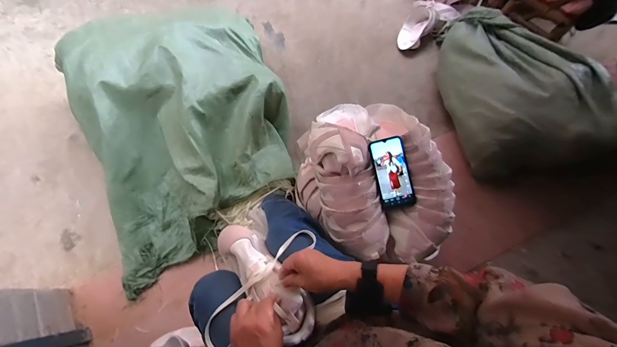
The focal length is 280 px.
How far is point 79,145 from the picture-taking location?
3.668 ft

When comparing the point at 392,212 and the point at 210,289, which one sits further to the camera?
the point at 392,212

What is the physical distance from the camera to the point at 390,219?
673mm

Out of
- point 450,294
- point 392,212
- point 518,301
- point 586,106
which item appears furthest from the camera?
point 586,106

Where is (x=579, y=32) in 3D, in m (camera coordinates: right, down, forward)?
(1.584, -0.825, 1.613)

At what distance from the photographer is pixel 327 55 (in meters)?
1.430

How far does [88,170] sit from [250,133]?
2.269ft

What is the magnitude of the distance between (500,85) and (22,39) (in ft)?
7.213

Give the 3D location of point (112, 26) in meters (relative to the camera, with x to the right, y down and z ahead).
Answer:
(-0.699, -0.524, 0.984)

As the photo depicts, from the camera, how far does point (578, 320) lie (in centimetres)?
25.7

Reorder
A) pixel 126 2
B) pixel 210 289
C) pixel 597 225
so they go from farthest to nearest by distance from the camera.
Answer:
pixel 126 2, pixel 597 225, pixel 210 289

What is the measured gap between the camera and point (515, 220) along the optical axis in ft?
3.519

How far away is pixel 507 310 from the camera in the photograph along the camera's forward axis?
298 mm

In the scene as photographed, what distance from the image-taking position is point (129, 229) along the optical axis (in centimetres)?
87.1

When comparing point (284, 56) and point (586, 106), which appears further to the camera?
point (284, 56)

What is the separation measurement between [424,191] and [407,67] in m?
0.981

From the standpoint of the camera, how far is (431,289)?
0.362 meters

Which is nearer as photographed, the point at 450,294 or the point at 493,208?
the point at 450,294

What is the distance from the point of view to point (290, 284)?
0.465 meters

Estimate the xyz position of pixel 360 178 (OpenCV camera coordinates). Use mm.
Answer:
(121, 11, 638)

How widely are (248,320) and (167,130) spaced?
0.726 metres

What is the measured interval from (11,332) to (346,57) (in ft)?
5.001

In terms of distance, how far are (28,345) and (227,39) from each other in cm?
101.0
